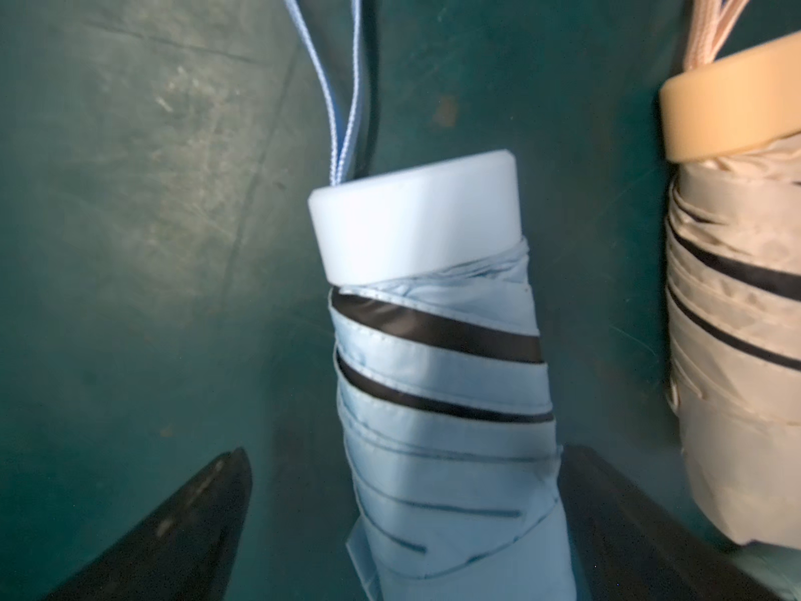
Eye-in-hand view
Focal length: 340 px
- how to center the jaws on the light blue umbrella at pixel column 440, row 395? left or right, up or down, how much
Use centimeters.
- right by 1.0 centimeters, up by 2.9 centimeters
